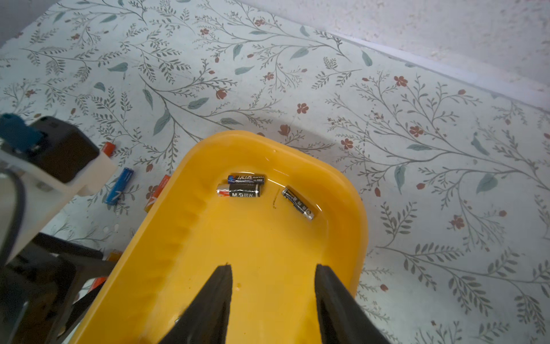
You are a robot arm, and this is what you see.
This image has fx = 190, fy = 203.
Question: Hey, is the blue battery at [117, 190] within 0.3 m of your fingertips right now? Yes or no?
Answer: yes

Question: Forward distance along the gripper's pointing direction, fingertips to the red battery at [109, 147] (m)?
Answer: 0.169 m

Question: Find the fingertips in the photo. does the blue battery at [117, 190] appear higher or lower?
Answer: higher

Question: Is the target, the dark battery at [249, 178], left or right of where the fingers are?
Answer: left

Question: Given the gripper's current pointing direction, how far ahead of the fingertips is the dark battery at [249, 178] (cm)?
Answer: 12.9 cm

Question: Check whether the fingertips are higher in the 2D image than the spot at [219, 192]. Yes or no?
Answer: no

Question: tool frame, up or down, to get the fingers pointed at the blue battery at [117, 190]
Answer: down

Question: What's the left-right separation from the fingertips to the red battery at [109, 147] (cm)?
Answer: 21.2 cm left

